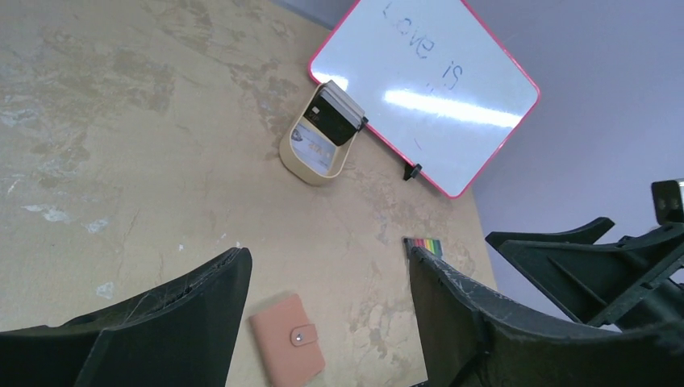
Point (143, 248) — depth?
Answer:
about 38.7 centimetres
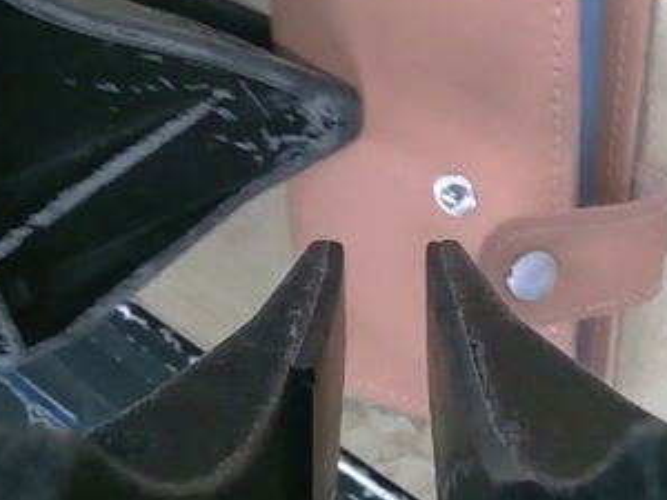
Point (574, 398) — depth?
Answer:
about 8.5 centimetres
